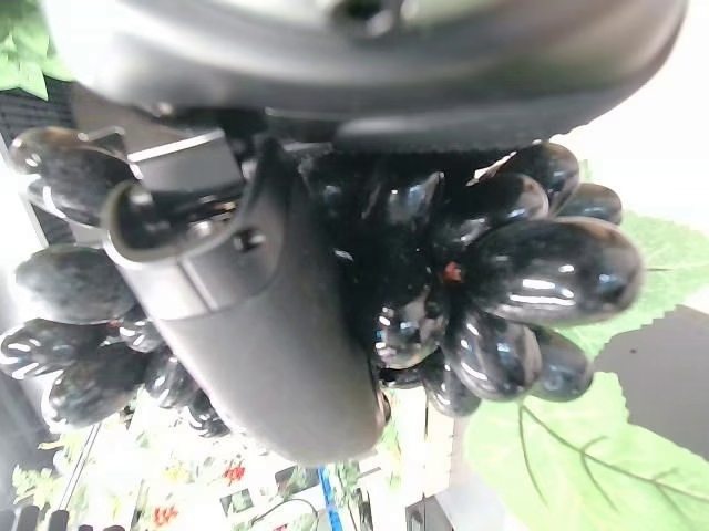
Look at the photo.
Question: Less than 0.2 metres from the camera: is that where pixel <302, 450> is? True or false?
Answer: true

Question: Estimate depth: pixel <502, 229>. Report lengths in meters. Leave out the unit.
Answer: 0.069

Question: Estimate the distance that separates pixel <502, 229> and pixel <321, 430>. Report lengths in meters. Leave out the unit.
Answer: 0.061

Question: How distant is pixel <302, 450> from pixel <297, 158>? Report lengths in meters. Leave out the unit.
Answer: 0.068

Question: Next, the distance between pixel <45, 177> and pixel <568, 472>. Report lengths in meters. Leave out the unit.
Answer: 0.196

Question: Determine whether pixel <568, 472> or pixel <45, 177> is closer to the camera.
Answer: pixel <45, 177>

